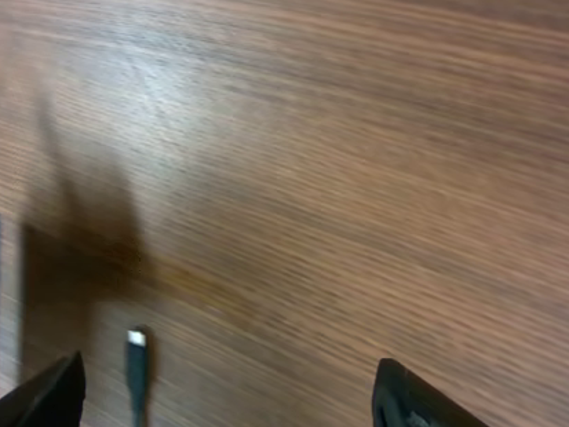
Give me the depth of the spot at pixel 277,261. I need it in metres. 0.206 metres.
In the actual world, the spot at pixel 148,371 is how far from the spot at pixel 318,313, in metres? 0.094 metres.
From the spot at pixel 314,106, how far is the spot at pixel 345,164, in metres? 0.029 metres.
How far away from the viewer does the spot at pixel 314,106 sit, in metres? 0.203 metres.
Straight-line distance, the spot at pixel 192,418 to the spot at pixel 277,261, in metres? 0.090 metres.
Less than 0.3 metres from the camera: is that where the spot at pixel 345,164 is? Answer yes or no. Yes.
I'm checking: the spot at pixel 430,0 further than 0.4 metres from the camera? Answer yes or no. No.
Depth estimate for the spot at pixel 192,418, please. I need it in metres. 0.216 metres.
